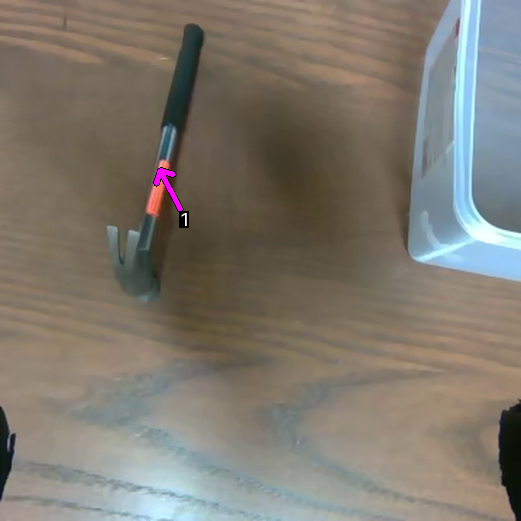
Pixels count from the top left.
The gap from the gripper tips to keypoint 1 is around 20.5 centimetres.
